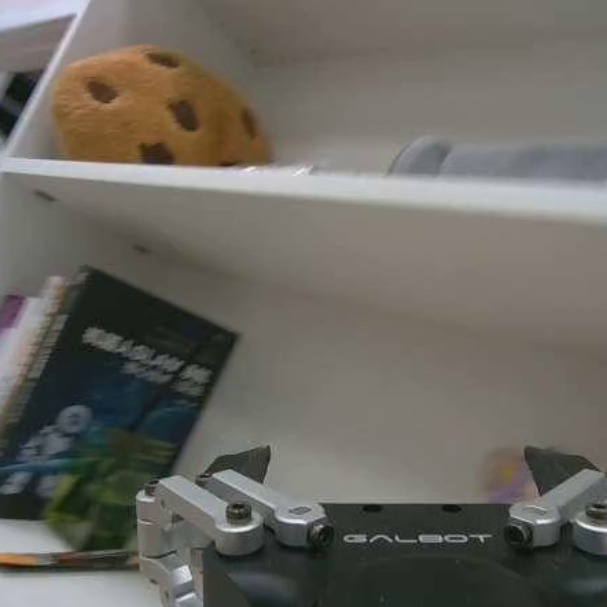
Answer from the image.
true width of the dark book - 18.9 cm
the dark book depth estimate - 57.4 cm
